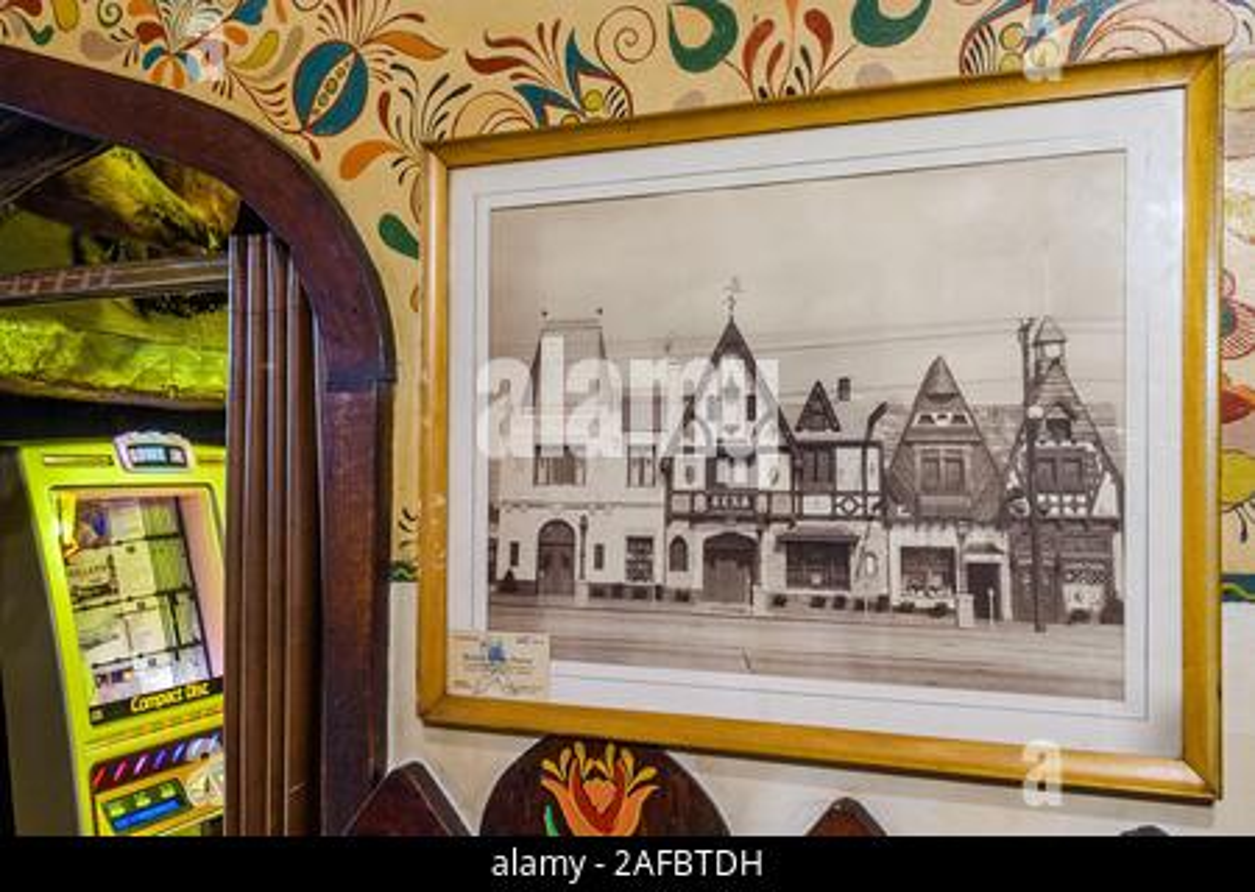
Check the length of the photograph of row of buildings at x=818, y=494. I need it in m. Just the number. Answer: 0.55
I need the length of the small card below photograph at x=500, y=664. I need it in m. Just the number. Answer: 0.09
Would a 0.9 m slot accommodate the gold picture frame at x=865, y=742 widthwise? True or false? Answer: True
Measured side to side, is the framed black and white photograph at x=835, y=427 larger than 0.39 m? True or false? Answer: True
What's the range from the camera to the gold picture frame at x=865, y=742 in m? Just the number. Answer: 1.19
